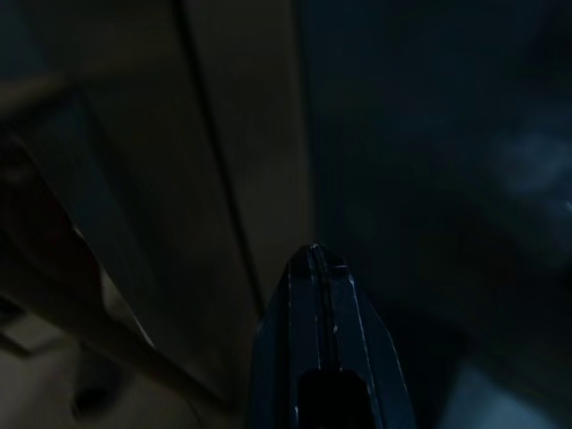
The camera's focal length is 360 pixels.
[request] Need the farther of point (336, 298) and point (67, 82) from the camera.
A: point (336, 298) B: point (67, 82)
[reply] B
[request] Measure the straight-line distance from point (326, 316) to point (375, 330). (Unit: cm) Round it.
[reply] 1 centimetre
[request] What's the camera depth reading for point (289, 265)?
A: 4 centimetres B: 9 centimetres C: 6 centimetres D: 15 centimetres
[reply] B
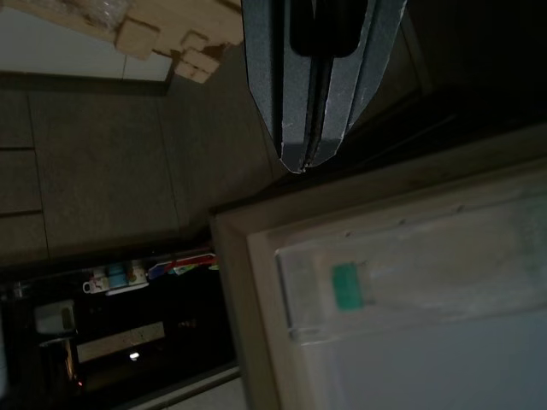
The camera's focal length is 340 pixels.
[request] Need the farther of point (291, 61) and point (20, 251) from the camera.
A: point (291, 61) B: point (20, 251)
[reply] B
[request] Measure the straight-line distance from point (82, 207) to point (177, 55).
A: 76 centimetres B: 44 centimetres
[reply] A
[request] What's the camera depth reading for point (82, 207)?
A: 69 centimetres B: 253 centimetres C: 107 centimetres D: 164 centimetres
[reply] C
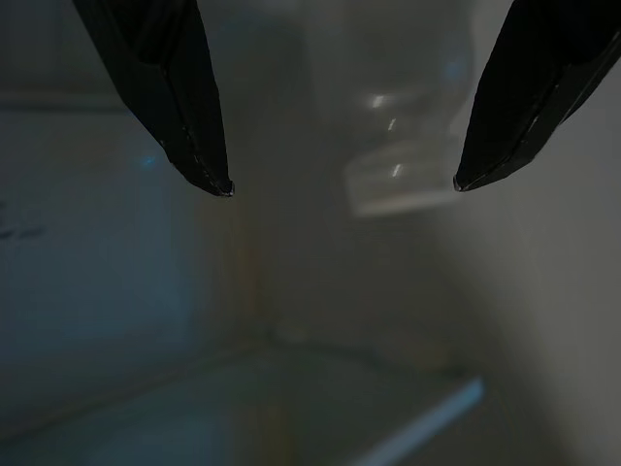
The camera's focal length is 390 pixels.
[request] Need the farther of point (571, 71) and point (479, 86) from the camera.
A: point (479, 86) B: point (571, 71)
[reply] A
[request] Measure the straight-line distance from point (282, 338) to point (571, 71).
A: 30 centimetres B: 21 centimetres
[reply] A
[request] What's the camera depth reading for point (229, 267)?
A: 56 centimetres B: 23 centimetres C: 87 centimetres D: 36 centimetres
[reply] D
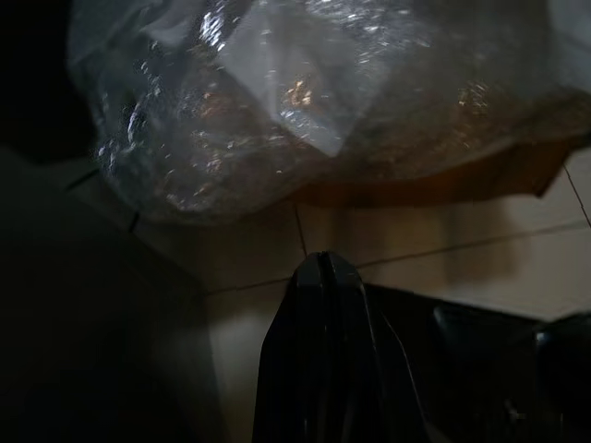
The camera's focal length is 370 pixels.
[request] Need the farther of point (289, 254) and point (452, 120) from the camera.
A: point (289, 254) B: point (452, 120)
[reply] A
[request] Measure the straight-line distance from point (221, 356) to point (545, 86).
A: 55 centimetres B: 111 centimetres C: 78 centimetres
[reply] A
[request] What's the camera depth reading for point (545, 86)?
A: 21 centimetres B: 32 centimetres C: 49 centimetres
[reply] B
